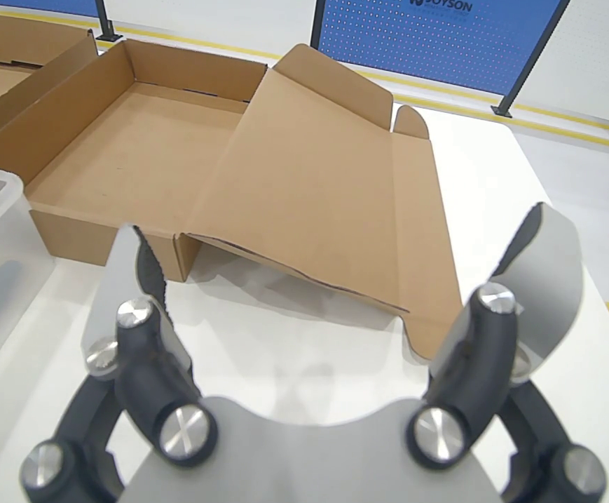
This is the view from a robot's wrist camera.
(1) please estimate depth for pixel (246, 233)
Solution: About 0.284 m.
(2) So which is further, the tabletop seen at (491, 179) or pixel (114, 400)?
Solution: It's the tabletop seen at (491, 179).
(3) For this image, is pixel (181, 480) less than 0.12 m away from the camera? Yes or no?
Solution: yes
